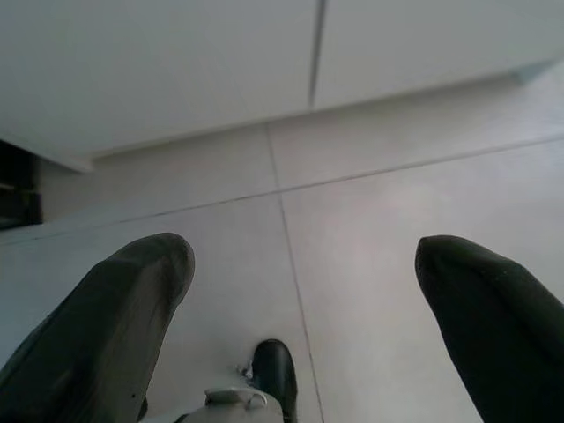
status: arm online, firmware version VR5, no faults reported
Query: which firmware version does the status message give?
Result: the firmware version is VR5.
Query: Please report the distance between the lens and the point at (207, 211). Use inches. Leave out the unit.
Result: 25.5
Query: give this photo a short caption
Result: gripper above a pale floor
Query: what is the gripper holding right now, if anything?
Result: nothing, it's open and empty
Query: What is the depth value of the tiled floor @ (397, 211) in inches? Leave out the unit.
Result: 25.5
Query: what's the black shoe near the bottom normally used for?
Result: it's worn on a foot to protect it while walking.
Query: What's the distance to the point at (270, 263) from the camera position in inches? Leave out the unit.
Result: 25.0
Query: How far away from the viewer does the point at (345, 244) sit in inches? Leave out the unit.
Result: 25.1
